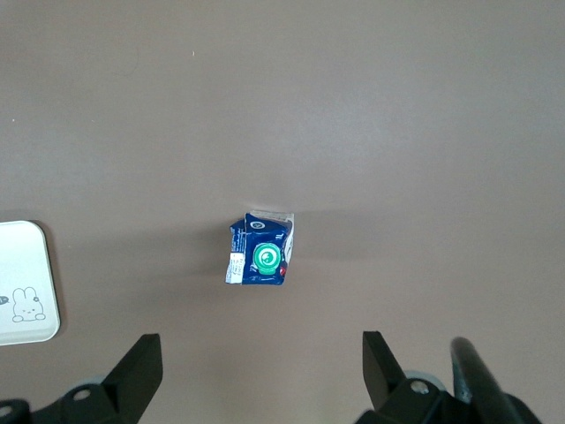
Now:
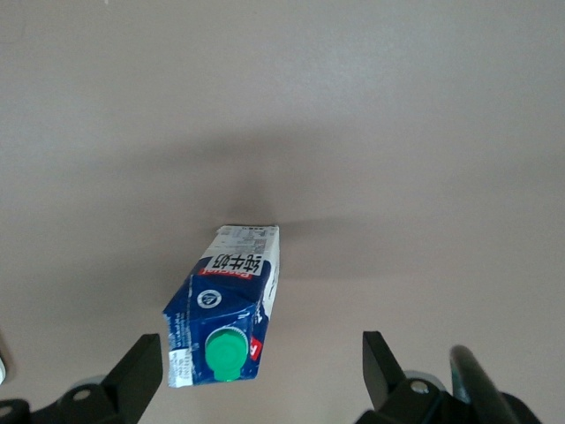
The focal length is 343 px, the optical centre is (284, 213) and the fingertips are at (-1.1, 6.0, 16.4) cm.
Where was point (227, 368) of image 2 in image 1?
[267, 266]
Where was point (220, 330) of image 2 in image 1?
[264, 243]
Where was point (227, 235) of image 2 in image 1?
[257, 213]
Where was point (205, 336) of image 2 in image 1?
[254, 246]
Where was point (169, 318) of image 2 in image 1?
[233, 230]
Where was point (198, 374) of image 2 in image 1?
[247, 272]
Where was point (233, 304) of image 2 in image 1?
[273, 229]
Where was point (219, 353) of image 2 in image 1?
[263, 256]
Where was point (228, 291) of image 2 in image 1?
[269, 223]
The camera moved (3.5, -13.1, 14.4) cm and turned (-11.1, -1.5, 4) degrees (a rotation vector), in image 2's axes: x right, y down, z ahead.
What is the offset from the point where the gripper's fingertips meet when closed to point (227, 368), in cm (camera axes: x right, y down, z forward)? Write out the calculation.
In image 1: (267, 266)
Lens distortion: small
Without the rotation = (267, 266) rotated by (11.1, 1.5, -4) degrees = (278, 200)
Parallax in y = 200 − 368 = -168 px
Pixels from centre = 200 − 213 = -13 px
Depth = (focal length × move down − pixels from centre × move ahead) ÷ parallax = (343 × (-13.1) − (-13) × 14.4) ÷ (-168) = (-4493.3 − (-187.2)) ÷ (-168) = -4306.1 ÷ (-168) = 25.6 cm
Right of the camera = (x − centre x) × depth ÷ focal length = (227 − 284) × 25.6 ÷ 343 = -4.3 cm
Down from the camera = (y − centre y) × depth ÷ focal length = (368 − 213) × 25.6 ÷ 343 = 11.6 cm
Offset = (right, down, depth) − fingertips = (-4.3, 11.6, 25.6) − (-1.1, 6.0, 16.4) = (-3.2, 5.6, 9.2) cm
Is that point where the fingertips would close? no
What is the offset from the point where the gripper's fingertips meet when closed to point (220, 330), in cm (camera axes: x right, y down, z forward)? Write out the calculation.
In image 1: (264, 243)
Lens distortion: small
Without the rotation = (264, 243) rotated by (11.1, 1.5, -4) degrees = (273, 177)
Parallax in y = 177 − 330 = -153 px
Pixels from centre = 177 − 213 = -36 px
Depth = (focal length × move down − pixels from centre × move ahead) ÷ parallax = (343 × (-13.1) − (-36) × 14.4) ÷ (-153) = (-4493.3 − (-518.4)) ÷ (-153) = -3974.9 ÷ (-153) = 26.0 cm
Right of the camera = (x − centre x) × depth ÷ focal length = (220 − 284) × 26.0 ÷ 343 = -4.9 cm
Down from the camera = (y − centre y) × depth ÷ focal length = (330 − 213) × 26.0 ÷ 343 = 8.9 cm
Offset = (right, down, depth) − fingertips = (-4.9, 8.9, 26.0) − (-1.1, 6.0, 16.4) = (-3.8, 2.9, 9.6) cm
Is that point where the fingertips would close? no
